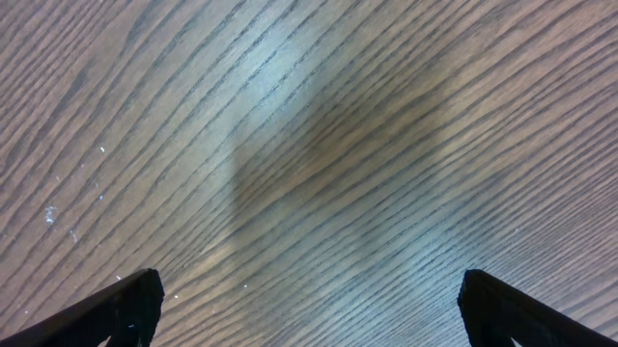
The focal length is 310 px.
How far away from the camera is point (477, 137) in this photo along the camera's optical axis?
0.171m

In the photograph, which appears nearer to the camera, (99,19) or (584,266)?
(99,19)

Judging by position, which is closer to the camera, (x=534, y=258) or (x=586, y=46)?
(x=586, y=46)

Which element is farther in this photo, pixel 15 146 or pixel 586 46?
pixel 15 146

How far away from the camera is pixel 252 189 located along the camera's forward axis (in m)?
0.182

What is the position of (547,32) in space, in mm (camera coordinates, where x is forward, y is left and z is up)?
(157, -122, 71)

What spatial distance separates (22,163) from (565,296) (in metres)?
0.337

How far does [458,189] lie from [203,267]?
0.524ft

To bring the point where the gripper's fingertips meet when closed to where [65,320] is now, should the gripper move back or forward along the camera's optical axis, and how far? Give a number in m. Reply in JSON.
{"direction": "back", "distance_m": 0.031}

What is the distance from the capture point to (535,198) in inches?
6.97

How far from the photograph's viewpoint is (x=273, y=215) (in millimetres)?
185

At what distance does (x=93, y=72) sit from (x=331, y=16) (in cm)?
13.3

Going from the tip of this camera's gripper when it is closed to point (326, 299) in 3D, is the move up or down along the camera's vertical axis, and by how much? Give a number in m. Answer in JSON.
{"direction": "down", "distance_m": 0.045}

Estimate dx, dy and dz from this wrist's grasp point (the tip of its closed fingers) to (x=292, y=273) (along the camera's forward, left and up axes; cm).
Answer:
(9.9, 0.9, -2.8)

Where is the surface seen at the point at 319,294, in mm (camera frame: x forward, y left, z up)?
(196, -8, -77)

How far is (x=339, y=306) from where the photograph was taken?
0.197 meters

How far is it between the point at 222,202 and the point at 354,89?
99 millimetres

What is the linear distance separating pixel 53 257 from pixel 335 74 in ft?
0.685

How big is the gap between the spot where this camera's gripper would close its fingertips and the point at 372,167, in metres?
0.097

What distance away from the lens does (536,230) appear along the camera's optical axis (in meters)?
0.181

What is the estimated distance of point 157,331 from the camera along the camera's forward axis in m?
0.208

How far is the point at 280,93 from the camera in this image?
16.9 cm

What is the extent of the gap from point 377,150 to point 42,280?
22.8 centimetres

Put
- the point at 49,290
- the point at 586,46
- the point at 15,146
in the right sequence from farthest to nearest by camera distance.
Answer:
the point at 49,290
the point at 15,146
the point at 586,46

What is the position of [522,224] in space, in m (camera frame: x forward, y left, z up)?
(0.181, -0.126, -0.030)

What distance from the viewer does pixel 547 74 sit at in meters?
0.162

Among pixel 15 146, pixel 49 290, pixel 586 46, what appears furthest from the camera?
pixel 49 290
